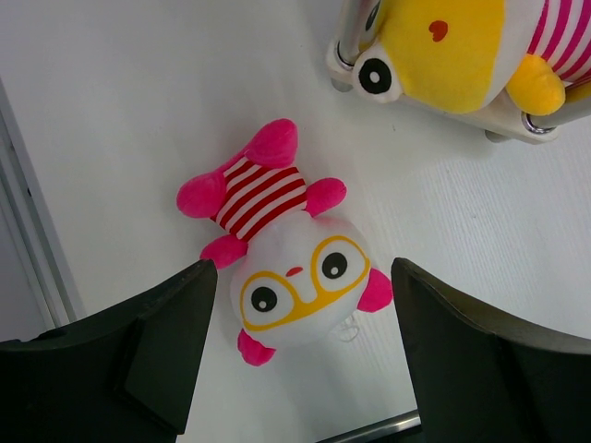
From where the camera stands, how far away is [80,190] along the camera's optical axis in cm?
35.5

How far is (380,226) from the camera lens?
0.353 meters

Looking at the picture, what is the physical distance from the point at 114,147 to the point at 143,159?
0.102ft

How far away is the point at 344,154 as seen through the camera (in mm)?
351

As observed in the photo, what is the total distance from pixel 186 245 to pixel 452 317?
306 millimetres

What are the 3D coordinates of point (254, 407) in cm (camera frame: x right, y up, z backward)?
(-4.6, -18.6, -36.0)

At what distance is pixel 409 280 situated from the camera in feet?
0.407

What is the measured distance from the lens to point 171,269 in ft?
1.169

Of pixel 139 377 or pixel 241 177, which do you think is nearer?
pixel 139 377

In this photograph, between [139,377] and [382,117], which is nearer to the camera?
[139,377]

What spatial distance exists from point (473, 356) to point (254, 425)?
0.344 m

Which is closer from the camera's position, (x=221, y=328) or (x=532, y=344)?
(x=532, y=344)

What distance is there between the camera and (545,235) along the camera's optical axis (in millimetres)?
351

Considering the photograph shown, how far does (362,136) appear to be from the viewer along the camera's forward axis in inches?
13.79

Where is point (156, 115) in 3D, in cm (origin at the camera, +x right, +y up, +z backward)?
(-14.1, 10.4, -35.1)

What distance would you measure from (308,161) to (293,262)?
0.121 meters

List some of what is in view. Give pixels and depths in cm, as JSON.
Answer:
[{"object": "loose toy", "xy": [291, 277], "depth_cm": 27.0}]

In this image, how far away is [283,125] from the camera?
28.0cm
